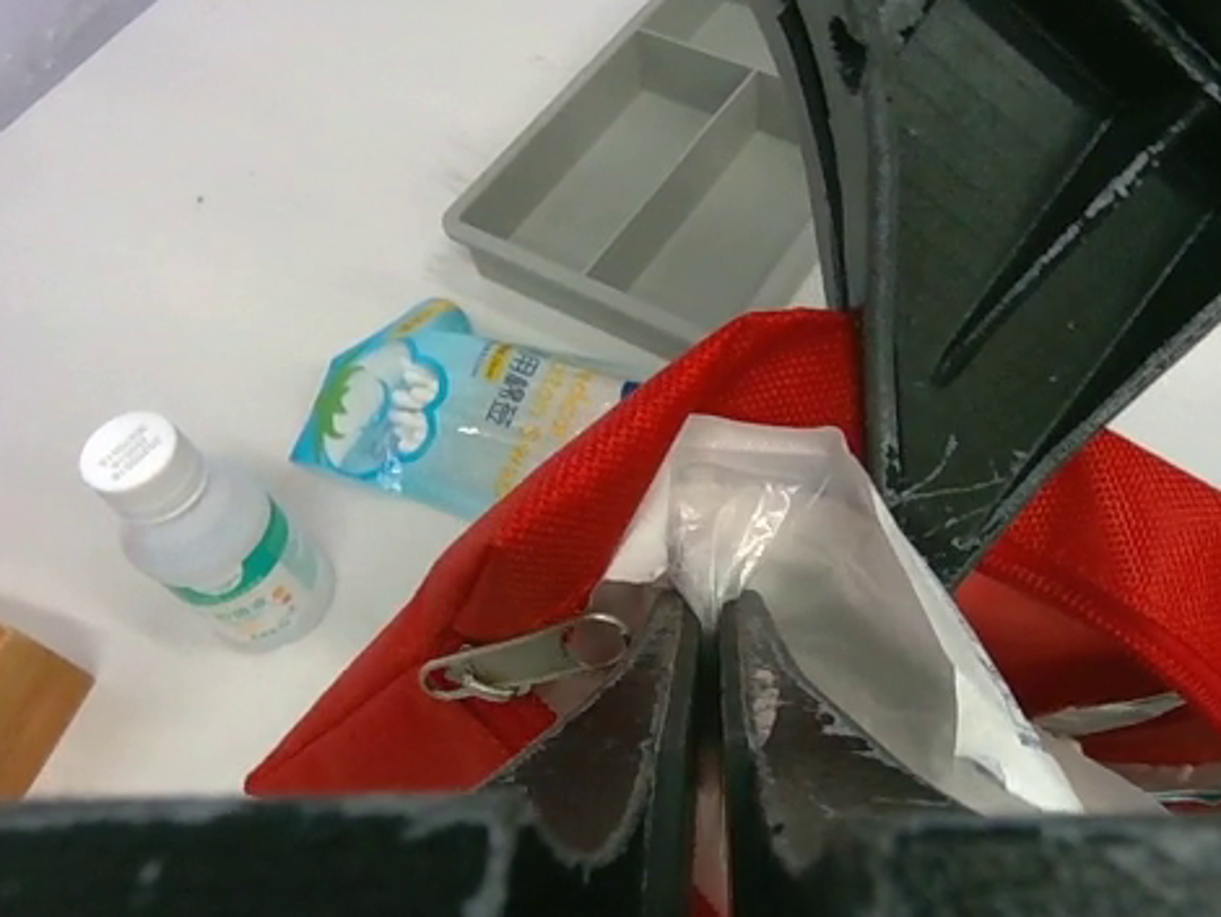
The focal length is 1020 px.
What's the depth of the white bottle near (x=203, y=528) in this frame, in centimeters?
31.0 centimeters

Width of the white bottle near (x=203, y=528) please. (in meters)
0.042 meters

